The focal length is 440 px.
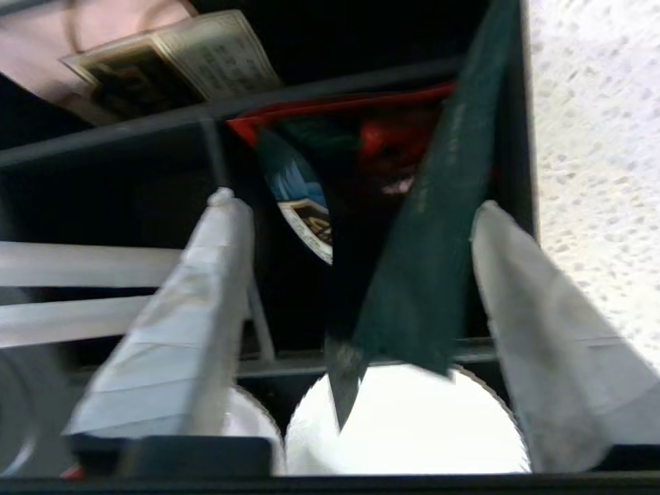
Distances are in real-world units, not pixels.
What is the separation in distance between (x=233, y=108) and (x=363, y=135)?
1.56 inches

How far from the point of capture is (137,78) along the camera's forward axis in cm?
14.4

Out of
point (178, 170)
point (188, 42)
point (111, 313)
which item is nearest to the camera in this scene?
point (188, 42)

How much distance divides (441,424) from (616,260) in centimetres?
10.0

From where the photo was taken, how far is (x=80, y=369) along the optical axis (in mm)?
159

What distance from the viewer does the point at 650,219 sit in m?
0.178

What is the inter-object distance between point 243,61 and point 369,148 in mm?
49

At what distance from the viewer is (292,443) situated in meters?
0.203

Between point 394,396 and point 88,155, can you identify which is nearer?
point 88,155

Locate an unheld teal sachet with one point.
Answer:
(426, 275)

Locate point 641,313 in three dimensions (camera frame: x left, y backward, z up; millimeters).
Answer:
(-127, -181, -27)

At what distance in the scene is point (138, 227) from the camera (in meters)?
0.205

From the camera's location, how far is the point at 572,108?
18.1 cm

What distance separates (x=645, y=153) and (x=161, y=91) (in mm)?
185

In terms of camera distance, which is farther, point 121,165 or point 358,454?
point 358,454

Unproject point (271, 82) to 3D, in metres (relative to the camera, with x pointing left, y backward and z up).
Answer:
(0.020, -0.151, 0.056)

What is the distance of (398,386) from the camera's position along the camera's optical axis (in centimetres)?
19.6

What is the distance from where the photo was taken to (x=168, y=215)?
20.5 centimetres
